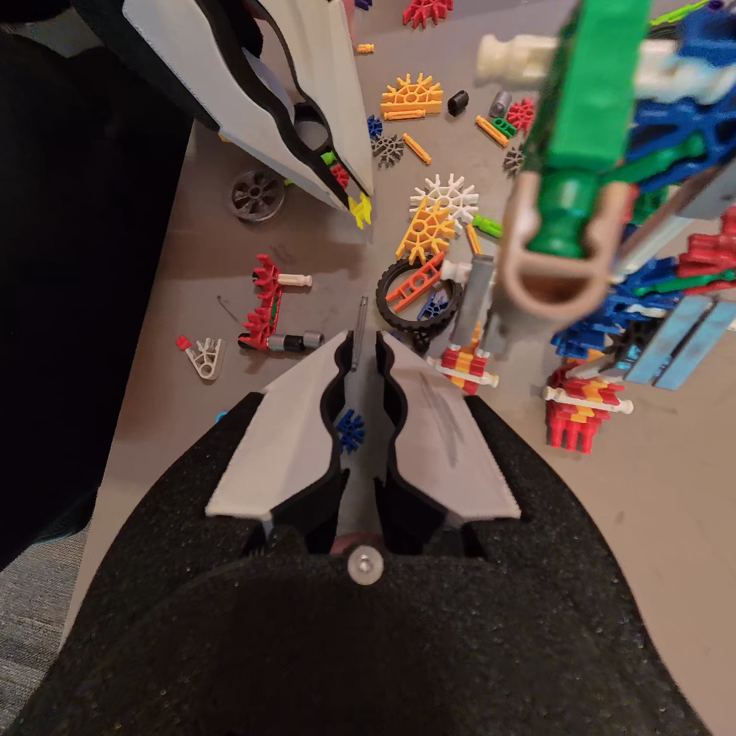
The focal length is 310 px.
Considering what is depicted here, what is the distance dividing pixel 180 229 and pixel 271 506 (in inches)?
8.34

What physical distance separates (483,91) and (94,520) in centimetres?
33.9

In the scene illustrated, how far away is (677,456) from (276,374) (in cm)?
19.6

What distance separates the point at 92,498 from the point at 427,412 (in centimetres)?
32.6

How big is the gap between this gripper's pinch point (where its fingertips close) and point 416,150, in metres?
0.124

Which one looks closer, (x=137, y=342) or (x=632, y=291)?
(x=632, y=291)

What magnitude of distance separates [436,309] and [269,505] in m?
0.131

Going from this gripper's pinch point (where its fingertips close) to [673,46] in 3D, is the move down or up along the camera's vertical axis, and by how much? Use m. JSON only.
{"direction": "up", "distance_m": 0.025}

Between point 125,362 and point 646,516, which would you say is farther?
point 125,362

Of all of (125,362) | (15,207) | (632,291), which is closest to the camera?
(632,291)

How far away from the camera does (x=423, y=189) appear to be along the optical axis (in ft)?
0.600

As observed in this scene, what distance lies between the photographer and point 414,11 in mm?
204

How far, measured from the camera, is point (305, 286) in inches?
7.18

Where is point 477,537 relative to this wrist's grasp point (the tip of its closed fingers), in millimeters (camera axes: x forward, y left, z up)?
(-92, -21, -48)

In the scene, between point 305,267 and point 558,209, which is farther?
point 305,267

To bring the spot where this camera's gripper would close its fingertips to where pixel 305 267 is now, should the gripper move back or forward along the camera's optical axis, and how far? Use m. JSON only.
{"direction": "forward", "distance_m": 0.032}

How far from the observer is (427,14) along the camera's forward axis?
0.203m

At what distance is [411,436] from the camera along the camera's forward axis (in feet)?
0.268

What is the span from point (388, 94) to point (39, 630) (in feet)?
5.035

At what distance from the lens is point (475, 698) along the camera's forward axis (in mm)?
39

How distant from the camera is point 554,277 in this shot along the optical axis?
0.137ft

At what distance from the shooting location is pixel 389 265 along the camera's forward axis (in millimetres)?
176

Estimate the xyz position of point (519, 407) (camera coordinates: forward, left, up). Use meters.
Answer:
(0.151, -0.074, -0.019)

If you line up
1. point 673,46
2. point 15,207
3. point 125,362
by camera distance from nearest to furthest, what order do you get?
point 673,46, point 15,207, point 125,362

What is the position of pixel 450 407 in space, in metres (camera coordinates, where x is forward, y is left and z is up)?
(0.091, -0.024, -0.012)

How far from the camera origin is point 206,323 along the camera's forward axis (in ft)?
0.615

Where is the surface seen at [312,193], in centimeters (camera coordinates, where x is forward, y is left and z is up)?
(15.4, 2.8, 8.7)
